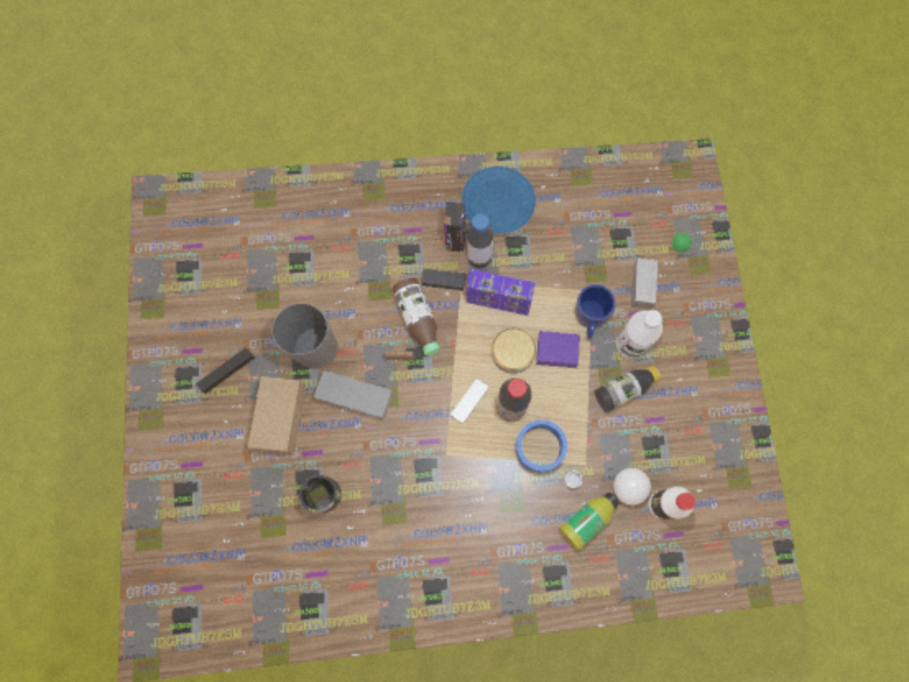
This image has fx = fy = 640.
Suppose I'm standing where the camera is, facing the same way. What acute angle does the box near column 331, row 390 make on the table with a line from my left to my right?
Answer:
17°
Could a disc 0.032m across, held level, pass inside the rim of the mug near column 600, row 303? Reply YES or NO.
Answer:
YES
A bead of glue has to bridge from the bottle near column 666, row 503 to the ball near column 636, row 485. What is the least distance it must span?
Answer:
0.012m
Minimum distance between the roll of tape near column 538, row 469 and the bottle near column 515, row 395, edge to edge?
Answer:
0.020m
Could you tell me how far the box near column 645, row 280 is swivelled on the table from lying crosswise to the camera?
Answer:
83°
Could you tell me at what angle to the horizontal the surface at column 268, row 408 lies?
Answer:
0°
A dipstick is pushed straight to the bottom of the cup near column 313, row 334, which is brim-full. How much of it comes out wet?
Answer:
0.119m
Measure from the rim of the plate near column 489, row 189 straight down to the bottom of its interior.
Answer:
0.009m
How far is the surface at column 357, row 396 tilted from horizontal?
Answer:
0°
